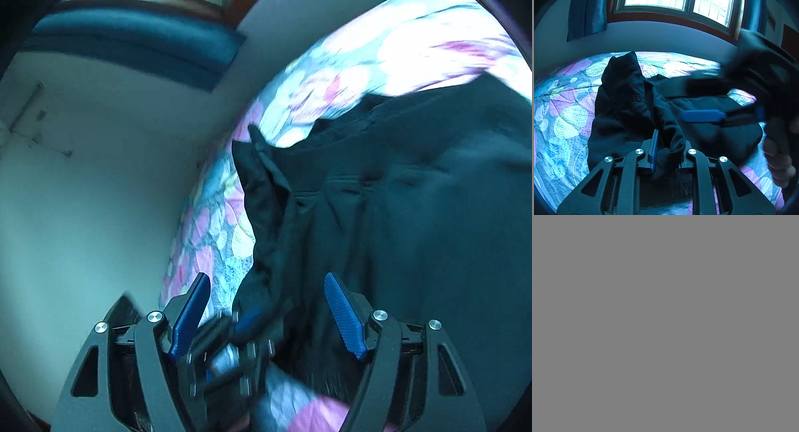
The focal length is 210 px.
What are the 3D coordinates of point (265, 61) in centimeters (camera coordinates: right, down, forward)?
(-1.3, -54.3, 52.7)

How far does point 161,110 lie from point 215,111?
33.0 cm

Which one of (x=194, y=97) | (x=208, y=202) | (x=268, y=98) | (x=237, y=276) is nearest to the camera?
(x=237, y=276)

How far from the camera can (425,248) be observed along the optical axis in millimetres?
110

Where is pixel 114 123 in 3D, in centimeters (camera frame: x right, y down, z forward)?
(-94.0, -60.7, 85.5)

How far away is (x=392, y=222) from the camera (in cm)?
14.0

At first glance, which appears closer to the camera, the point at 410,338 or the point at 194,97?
the point at 410,338

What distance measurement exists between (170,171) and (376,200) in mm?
1190

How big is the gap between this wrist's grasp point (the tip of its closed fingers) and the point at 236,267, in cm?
25.3

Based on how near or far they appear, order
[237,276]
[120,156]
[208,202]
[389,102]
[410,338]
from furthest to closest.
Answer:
1. [120,156]
2. [208,202]
3. [237,276]
4. [389,102]
5. [410,338]

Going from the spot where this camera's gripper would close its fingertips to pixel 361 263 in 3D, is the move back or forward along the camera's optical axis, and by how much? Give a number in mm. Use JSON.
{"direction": "forward", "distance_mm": 28}

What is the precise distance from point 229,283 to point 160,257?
87.6 cm

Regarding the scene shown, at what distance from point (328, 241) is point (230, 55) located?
0.596 meters

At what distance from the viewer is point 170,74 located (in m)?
0.465

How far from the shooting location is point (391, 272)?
0.427ft

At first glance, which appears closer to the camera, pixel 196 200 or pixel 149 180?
pixel 196 200

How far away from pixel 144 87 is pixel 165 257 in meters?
0.945

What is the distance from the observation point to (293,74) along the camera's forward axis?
13.93 inches

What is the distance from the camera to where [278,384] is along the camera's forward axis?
0.193m

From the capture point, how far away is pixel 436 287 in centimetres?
9.7

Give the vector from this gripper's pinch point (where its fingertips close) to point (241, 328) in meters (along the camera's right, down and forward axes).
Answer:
(-0.024, 0.050, 0.023)

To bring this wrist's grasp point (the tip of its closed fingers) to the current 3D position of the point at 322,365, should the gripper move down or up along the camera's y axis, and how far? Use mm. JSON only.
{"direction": "down", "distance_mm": 97}

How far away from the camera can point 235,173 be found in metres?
0.503

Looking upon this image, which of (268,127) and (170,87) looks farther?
(170,87)

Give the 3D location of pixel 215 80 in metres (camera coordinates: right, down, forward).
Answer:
(-0.166, -0.441, 0.500)

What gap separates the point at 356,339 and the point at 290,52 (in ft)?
2.311

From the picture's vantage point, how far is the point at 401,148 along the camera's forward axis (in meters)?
0.143
